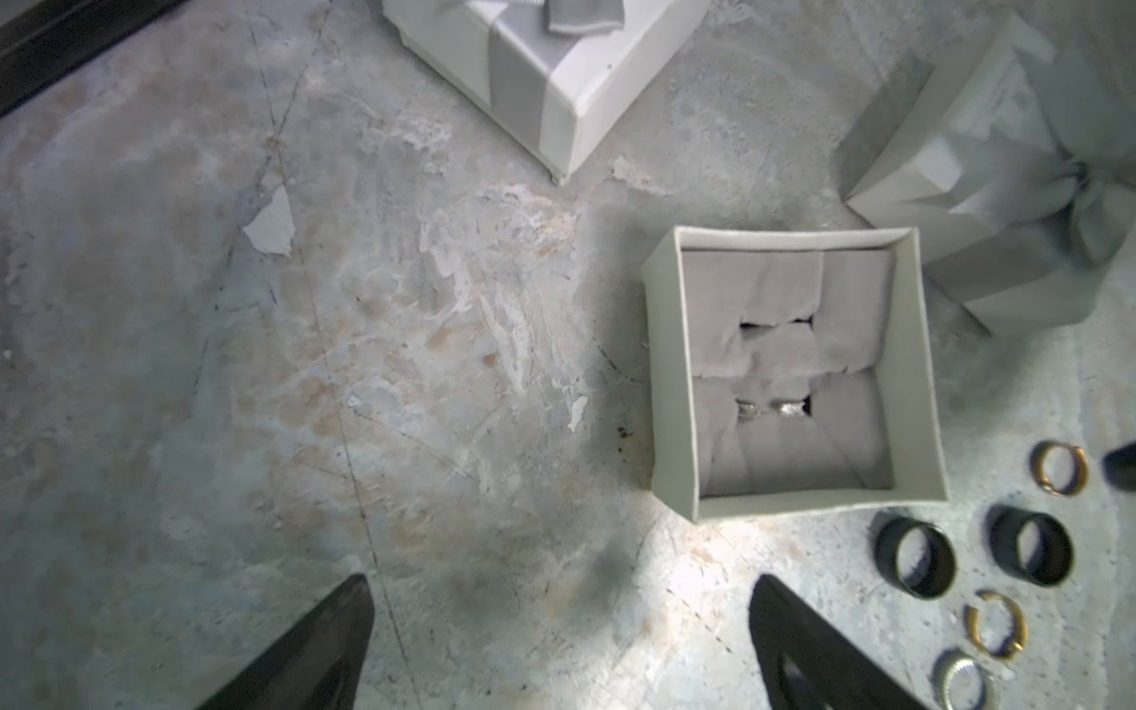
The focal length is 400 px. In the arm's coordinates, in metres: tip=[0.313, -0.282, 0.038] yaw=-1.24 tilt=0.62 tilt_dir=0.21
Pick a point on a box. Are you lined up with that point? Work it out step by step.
Box: at (905, 378)
Spot straight below the gripper: (553, 548)
Error right in the picture ≈ 0.103 m
Error up in the picture ≈ 0.048 m
Picture right, in the arm's axes = (cos(yaw), sin(yaw)) = (cos(-1.24), sin(-1.24)) = (0.325, -0.946)
Picture up, in the arm's axes = (-sin(yaw), cos(yaw)) = (0.946, 0.325)
Move = error right × picture right + error up × picture up = 0.103 × (0.325, -0.946) + 0.048 × (0.946, 0.325) = (0.079, -0.082) m
Goal = tip + move = (0.313, -0.282) + (0.079, -0.082) = (0.392, -0.364) m
Length of the move = √(0.079² + (-0.082)²) = 0.114 m
Lined up (within 0.02 m)? 0.114 ≥ 0.02, so no
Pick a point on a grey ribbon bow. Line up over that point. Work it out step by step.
Grey ribbon bow: at (1031, 186)
Spot straight below the gripper: (553, 548)
Error right in the picture ≈ 0.153 m
Error up in the picture ≈ 0.106 m
Picture right, in the arm's axes = (cos(yaw), sin(yaw)) = (cos(-1.24), sin(-1.24)) = (0.325, -0.946)
Picture up, in the arm's axes = (-sin(yaw), cos(yaw)) = (0.946, 0.325)
Move = error right × picture right + error up × picture up = 0.153 × (0.325, -0.946) + 0.106 × (0.946, 0.325) = (0.150, -0.110) m
Goal = tip + move = (0.313, -0.282) + (0.150, -0.110) = (0.463, -0.392) m
Length of the move = √(0.150² + (-0.110)²) = 0.186 m
Lined up already (within 0.02 m)? 0.186 ≥ 0.02, so no
